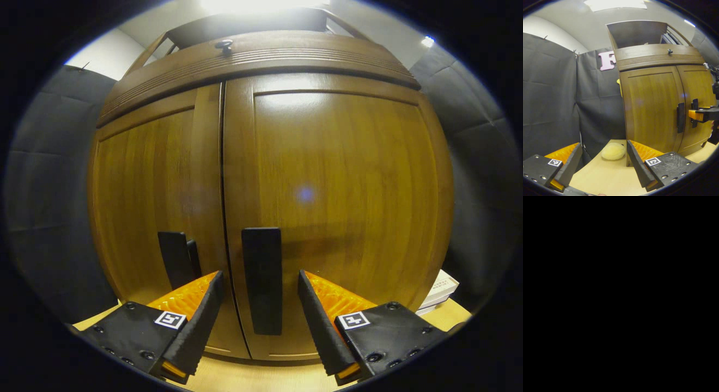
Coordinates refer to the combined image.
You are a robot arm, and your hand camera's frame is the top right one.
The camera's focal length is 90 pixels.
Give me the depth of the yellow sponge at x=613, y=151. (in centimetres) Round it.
About 50 cm.

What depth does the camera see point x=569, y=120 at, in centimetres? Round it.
About 80 cm.

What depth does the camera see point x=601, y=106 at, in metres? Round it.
About 1.00 m.

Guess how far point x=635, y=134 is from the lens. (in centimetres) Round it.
About 37 cm.

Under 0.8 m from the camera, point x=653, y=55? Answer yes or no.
Yes.

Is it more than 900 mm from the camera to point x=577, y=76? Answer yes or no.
Yes.

